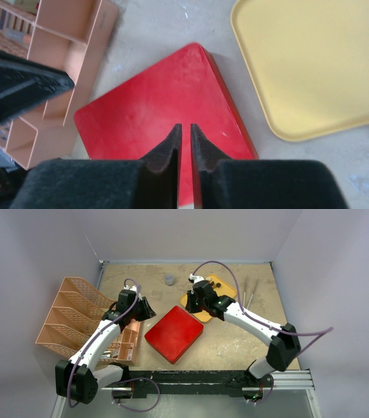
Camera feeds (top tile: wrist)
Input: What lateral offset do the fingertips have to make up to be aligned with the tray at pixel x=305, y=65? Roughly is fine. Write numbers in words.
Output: Right: sixteen centimetres
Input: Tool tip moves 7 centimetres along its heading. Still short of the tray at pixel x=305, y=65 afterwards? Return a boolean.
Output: True
